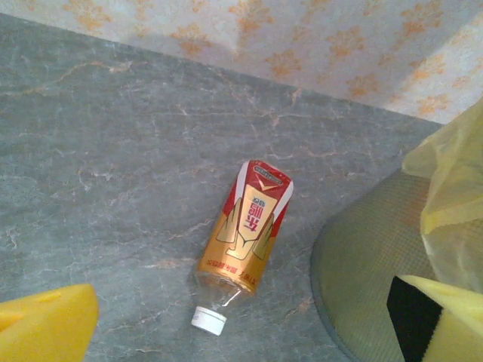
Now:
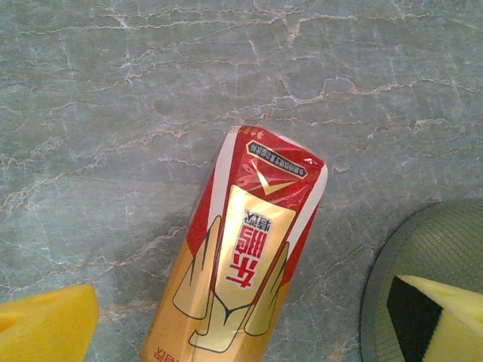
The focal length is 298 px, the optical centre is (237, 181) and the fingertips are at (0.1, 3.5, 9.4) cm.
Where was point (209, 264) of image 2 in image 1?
[236, 218]
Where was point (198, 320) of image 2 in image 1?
[230, 243]
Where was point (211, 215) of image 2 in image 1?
[236, 197]
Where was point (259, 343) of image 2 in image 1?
[259, 264]
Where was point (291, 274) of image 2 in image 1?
[276, 233]
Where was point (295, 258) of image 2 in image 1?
[277, 225]
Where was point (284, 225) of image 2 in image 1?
[272, 205]
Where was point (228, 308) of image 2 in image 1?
[244, 239]
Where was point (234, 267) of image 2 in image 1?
[247, 221]
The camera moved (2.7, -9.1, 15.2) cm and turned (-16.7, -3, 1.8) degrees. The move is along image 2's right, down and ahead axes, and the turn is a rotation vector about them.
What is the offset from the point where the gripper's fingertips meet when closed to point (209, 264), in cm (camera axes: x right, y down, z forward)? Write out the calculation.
In image 1: (236, 218)
Lens distortion: small
Without the rotation = (236, 218) rotated by (16.7, 3, -1.8) degrees = (252, 130)
Disparity in y = 130 − 264 = -134 px
Pixels from centre = 130 − 181 = -51 px
Depth = (focal length × move down − pixels from centre × move ahead) / disparity = (298 × (-9.1) − (-51) × 15.2) / (-134) = (-2711.8 − (-775.2)) / (-134) = -1936.6 / (-134) = 14.5 cm
Right of the camera = (x − centre x) × depth / focal length = (209 − 237) × 14.5 / 298 = -1.4 cm
Down from the camera = (y − centre y) × depth / focal length = (264 − 181) × 14.5 / 298 = 4.0 cm
Offset = (right, down, depth) − fingertips = (-1.4, 4.0, 14.5) − (0.1, 3.5, 9.4) = (-1.5, 0.5, 5.1) cm
Is that point where the fingertips would close? no
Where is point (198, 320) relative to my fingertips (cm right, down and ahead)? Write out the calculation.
In image 1: (230, 243)
Lens distortion: small
Without the rotation = (230, 243) rotated by (16.7, 3, -1.8) degrees = (246, 155)
Disparity in y = 155 − 320 = -165 px
Pixels from centre = 155 − 181 = -26 px
Depth = (focal length × move down − pixels from centre × move ahead) / disparity = (298 × (-9.1) − (-26) × 15.2) / (-165) = (-2711.8 − (-395.2)) / (-165) = -2316.6 / (-165) = 14.0 cm
Right of the camera = (x − centre x) × depth / focal length = (198 − 237) × 14.0 / 298 = -1.8 cm
Down from the camera = (y − centre y) × depth / focal length = (320 − 181) × 14.0 / 298 = 6.5 cm
Offset = (right, down, depth) − fingertips = (-1.8, 6.5, 14.0) − (0.1, 3.5, 9.4) = (-1.9, 3.0, 4.6) cm
Is that point where the fingertips would close? no
